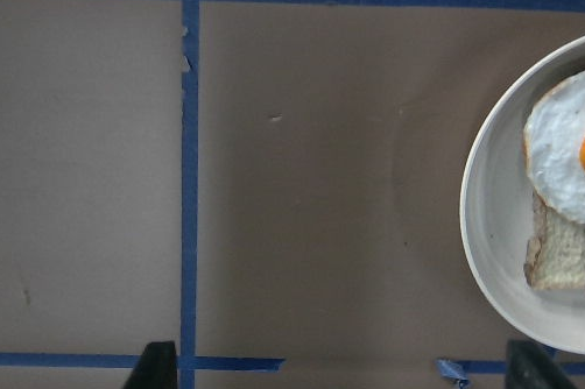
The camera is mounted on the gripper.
Q: What planar nudge makes the fingers point straight at the fried egg?
A: right: 14.2 cm; down: 6.3 cm B: right: 14.2 cm; up: 6.3 cm C: left: 14.2 cm; up: 6.3 cm D: left: 14.2 cm; down: 6.3 cm
A: B: right: 14.2 cm; up: 6.3 cm
